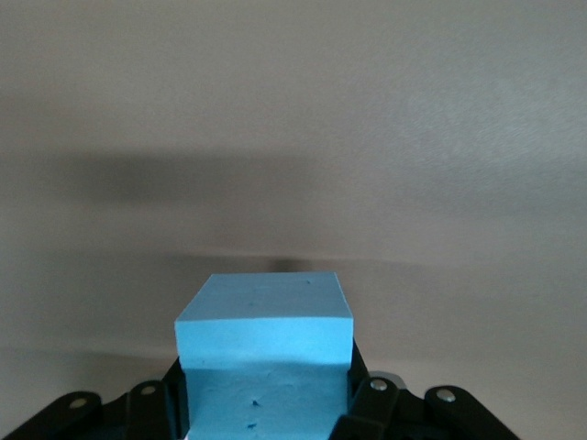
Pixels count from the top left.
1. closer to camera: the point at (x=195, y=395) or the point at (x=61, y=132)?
the point at (x=195, y=395)
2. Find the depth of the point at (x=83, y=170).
22.0 cm
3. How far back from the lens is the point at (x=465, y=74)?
18.9 cm
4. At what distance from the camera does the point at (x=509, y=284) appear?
20.7 cm
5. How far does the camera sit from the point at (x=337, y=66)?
19.5 cm
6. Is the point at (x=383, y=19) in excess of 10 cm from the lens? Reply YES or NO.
YES
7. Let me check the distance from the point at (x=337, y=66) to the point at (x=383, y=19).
3.4 cm
